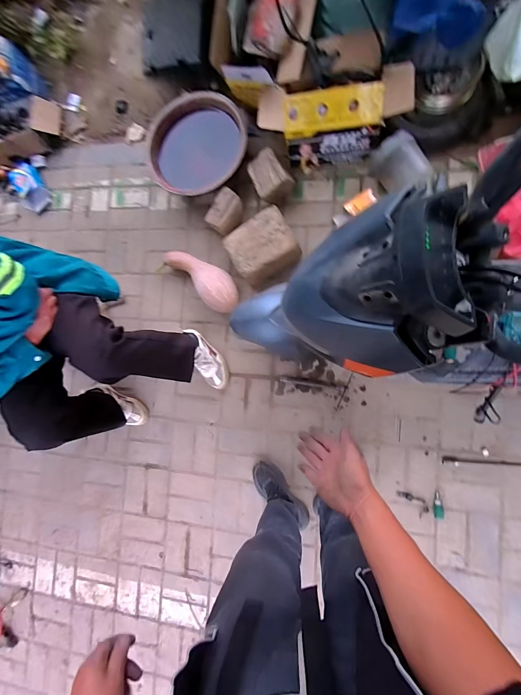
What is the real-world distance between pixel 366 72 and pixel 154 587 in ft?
6.414

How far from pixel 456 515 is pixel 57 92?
2434 mm

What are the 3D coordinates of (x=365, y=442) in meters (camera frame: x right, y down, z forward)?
(0.381, 0.348, 1.159)

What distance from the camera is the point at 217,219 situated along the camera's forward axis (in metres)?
1.190

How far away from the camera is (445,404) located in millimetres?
1089

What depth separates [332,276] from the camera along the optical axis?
448 millimetres

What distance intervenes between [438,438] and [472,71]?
1.200m

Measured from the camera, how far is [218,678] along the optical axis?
0.445 meters

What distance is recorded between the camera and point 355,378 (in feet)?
3.812

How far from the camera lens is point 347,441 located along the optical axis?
1.602ft

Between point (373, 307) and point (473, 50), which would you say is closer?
point (373, 307)

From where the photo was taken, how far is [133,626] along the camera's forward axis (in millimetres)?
1228

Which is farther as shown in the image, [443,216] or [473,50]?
[473,50]

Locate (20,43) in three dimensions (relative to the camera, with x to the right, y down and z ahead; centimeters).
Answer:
(-107.9, -136.8, 143.3)

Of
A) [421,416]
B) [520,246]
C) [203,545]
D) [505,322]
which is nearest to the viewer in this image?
[505,322]

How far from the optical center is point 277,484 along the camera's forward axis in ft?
3.717

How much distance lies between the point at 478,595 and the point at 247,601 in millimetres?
937

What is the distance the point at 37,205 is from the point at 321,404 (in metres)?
1.508

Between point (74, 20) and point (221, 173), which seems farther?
point (74, 20)

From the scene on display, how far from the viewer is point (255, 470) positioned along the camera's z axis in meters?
1.178

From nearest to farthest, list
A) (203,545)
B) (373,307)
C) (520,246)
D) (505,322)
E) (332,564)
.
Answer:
(373,307) → (332,564) → (505,322) → (520,246) → (203,545)

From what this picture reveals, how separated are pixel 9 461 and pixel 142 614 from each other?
2.796 feet

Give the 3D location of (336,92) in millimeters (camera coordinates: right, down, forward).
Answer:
(233, -786, 979)
